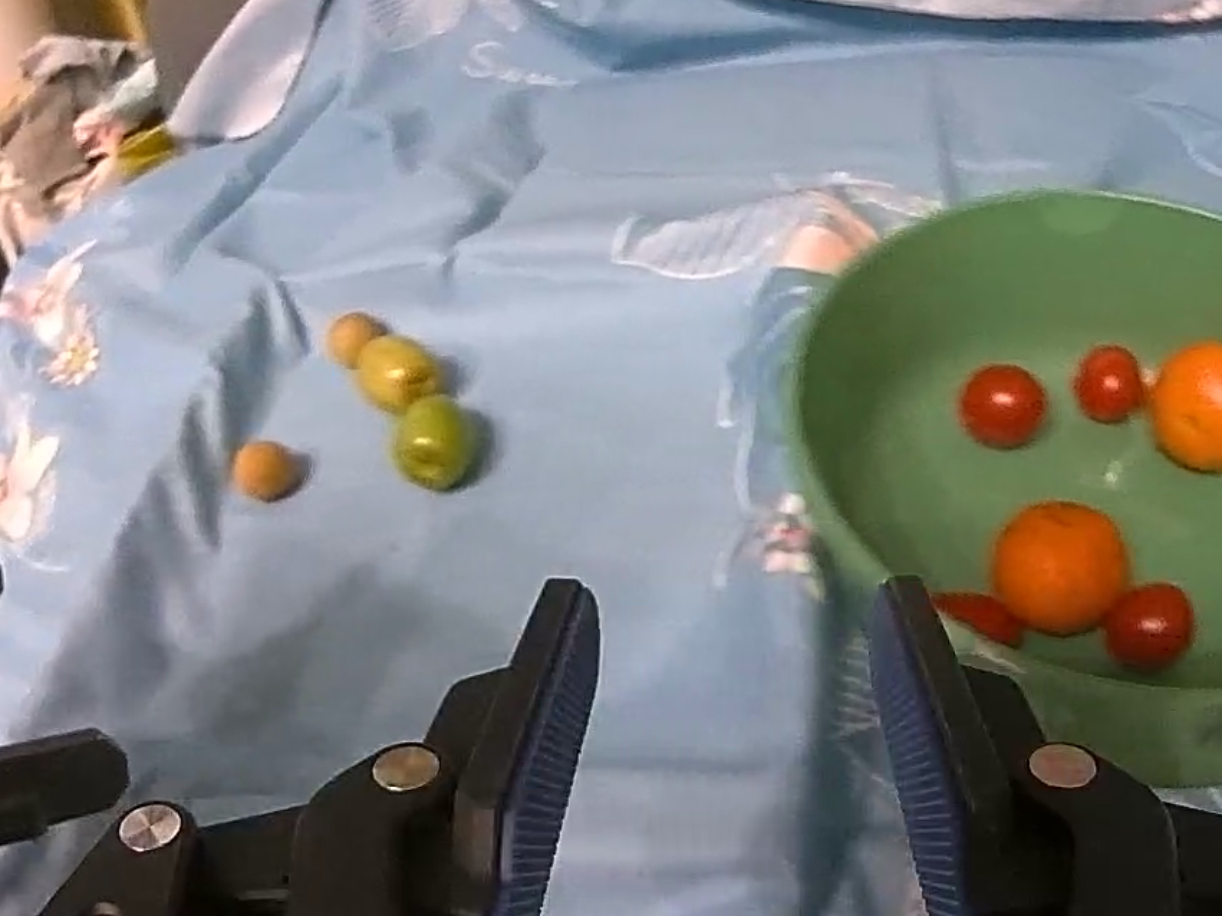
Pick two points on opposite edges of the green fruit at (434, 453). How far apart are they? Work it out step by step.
Physical span ≈ 3.6 cm
Endpoints: (434, 395), (434, 488)
Span in the image = 488 − 395 = 93 px
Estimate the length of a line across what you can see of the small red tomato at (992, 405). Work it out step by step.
Physical span ≈ 3.2 cm
Endpoints: (958, 405), (1046, 405)
Span in the image = 1046 − 958 = 88 px
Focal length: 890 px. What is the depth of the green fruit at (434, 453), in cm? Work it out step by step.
Distance = focal length × physical span ÷ span in the image = 890 × 3.6 ÷ 93 = 34.5 cm
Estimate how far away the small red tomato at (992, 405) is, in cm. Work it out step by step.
Distance = focal length × physical span ÷ span in the image = 890 × 3.2 ÷ 88 = 32.4 cm
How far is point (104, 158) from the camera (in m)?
0.685
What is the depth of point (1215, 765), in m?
0.150
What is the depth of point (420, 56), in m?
0.609
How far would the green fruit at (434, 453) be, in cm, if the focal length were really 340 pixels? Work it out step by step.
Distance = focal length × physical span ÷ span in the image = 340 × 3.6 ÷ 93 = 13.2 cm
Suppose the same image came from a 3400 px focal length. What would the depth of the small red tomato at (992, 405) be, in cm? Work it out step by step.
Distance = focal length × physical span ÷ span in the image = 3400 × 3.2 ÷ 88 = 123.6 cm
